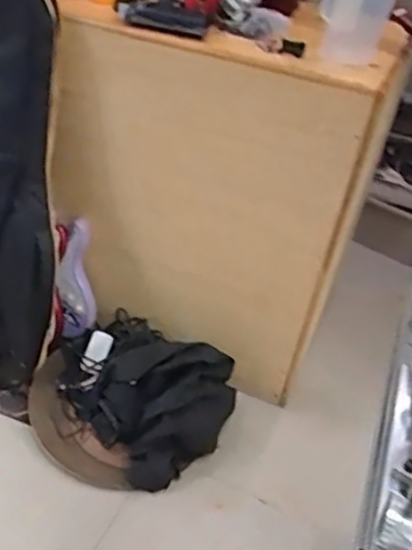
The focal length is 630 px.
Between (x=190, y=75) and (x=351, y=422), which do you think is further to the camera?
(x=351, y=422)

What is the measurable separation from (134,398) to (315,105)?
2.763 ft

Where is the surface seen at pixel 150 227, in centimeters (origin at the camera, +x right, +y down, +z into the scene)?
(-14.6, -12.4, 163.9)

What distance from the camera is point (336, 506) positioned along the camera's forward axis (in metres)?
1.566

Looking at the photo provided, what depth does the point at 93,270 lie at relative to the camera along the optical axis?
1871 mm

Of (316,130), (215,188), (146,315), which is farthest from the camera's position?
(146,315)

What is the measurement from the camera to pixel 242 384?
1.862 metres

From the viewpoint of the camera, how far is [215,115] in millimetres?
1511

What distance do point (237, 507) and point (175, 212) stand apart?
2.478 feet

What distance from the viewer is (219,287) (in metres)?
1.650

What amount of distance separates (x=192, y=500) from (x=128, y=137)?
3.016ft

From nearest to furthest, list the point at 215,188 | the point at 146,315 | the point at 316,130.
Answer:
1. the point at 316,130
2. the point at 215,188
3. the point at 146,315

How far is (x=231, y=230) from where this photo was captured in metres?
1.610

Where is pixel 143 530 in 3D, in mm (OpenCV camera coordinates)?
(-149, 609, 1485)

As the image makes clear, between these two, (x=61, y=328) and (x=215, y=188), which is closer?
(x=215, y=188)

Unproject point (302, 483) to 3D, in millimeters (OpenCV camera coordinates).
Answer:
(240, 529, 1622)

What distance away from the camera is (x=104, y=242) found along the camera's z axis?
1735 millimetres

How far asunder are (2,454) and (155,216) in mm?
721

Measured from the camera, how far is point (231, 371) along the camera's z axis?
1.809m

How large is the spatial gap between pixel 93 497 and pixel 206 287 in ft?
1.970

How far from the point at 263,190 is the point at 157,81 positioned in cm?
36.3

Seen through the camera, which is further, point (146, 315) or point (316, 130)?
point (146, 315)

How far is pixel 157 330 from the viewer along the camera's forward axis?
73.44 inches
